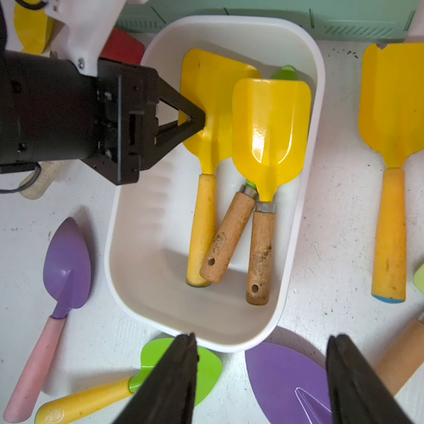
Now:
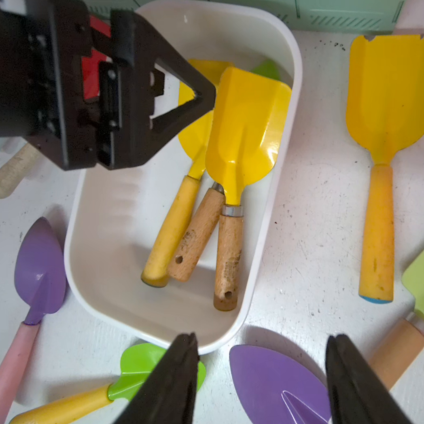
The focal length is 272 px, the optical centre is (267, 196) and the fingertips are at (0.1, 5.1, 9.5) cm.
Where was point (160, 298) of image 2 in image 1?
[194, 300]
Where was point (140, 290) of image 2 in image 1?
[174, 293]
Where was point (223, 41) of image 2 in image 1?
[243, 50]
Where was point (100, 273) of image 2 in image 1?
[135, 277]
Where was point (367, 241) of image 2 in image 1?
[379, 242]
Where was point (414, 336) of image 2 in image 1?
out of view
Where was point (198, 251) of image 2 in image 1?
[229, 252]
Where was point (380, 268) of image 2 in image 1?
[392, 268]
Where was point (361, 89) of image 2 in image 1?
[373, 95]
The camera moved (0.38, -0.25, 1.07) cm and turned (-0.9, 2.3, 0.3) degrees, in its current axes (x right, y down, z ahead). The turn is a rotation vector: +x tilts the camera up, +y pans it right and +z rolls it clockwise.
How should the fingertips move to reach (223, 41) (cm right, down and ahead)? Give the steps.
Same point in image 1: (243, 50)
Lens distortion: small
With the camera's turn undone = (243, 50) rotated by (0.9, -2.3, -0.3) degrees = (231, 44)
Parallax in x = 231 - 223 = 8 px, too small to triangulate
Estimated depth: about 25.6 cm
Right of the camera: about -4.2 cm
Down from the camera: about -13.6 cm
Offset = (right, down, depth) - fingertips = (-4.2, -13.6, 25.6) - (0.1, 5.1, 9.5) = (-4.3, -18.7, 16.1) cm
Would the fingertips close on that exact spot? no
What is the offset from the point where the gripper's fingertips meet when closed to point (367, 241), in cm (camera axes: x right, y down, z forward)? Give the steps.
Same point in image 1: (379, 242)
Lens distortion: small
With the camera's turn undone = (379, 242) rotated by (0.9, -2.3, -0.3) degrees = (366, 236)
Parallax in y = 236 - 241 = -5 px, too small to triangulate
Estimated depth: about 22.7 cm
Right of the camera: about 8.3 cm
Down from the camera: about 3.5 cm
Offset = (right, down, depth) - fingertips = (8.3, 3.5, 22.7) - (0.1, 5.1, 9.5) = (8.2, -1.6, 13.2) cm
Would the fingertips close on that exact spot? no
